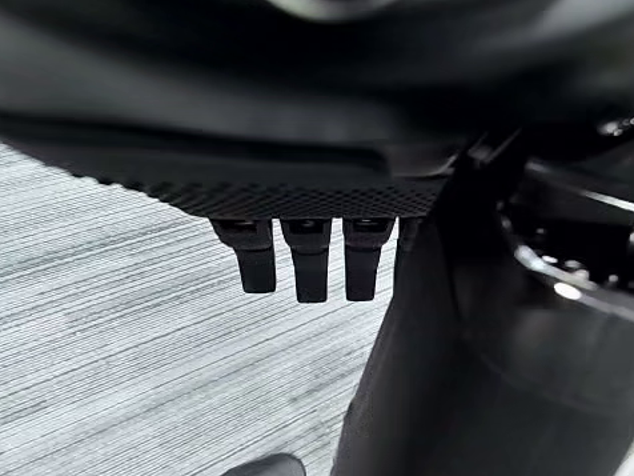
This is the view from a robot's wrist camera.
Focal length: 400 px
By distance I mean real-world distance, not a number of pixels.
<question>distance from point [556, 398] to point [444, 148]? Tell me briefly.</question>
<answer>Around 1.6 in.</answer>
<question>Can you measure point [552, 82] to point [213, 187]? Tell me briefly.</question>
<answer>2.6 in</answer>
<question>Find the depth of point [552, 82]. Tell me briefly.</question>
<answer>About 2.1 in from the camera.</answer>
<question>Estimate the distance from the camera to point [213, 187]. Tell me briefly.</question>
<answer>3.6 in, roughly.</answer>
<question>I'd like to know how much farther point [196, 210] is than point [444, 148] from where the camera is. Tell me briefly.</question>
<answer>1.7 in.</answer>
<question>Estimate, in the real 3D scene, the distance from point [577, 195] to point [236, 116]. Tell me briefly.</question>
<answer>About 2.3 in apart.</answer>
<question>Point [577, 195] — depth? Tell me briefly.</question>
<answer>Approximately 2.3 in.</answer>
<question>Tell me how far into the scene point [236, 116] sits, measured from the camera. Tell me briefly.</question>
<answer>I'd estimate 2.9 in.</answer>
